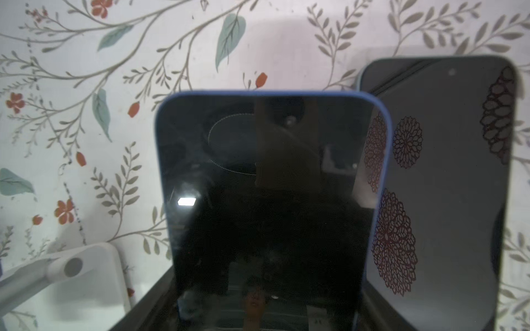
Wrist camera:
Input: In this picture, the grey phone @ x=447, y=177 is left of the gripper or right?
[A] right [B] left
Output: A
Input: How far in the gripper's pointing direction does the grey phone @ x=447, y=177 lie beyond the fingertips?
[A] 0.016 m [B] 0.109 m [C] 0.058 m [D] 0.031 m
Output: A
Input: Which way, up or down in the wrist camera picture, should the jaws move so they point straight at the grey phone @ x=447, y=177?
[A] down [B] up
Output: B
